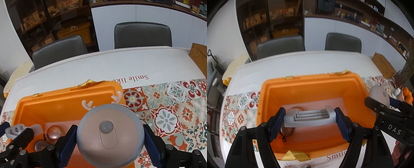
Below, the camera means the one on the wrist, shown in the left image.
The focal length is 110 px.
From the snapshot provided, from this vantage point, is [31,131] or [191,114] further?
[191,114]

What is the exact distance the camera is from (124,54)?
0.536 m

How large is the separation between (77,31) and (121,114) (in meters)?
1.125

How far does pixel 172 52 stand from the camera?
518 millimetres

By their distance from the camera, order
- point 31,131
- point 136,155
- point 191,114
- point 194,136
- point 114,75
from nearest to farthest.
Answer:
point 136,155
point 31,131
point 194,136
point 191,114
point 114,75

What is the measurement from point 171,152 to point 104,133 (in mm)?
58

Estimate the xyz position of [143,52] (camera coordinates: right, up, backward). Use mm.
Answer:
(216, 182, -532)

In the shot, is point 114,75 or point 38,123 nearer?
point 38,123

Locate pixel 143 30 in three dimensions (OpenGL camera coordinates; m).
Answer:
(0.230, 0.328, -0.541)

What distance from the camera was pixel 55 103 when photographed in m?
0.237

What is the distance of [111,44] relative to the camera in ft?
3.334

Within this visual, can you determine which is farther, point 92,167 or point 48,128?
point 48,128

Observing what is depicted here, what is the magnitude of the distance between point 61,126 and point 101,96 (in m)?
0.192

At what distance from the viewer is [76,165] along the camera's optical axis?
0.219 m

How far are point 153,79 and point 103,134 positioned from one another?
1.235 feet

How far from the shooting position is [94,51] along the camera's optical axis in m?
1.160

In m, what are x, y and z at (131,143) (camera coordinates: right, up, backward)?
(0.024, -0.051, -0.079)

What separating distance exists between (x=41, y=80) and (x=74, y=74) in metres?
0.206

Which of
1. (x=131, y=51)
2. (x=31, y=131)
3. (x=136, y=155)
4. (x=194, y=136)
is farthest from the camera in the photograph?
(x=131, y=51)

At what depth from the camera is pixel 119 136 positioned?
3.21 inches

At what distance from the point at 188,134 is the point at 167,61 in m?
0.365

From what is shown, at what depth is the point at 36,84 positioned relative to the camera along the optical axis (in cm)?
50.1

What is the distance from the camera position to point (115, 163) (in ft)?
0.236
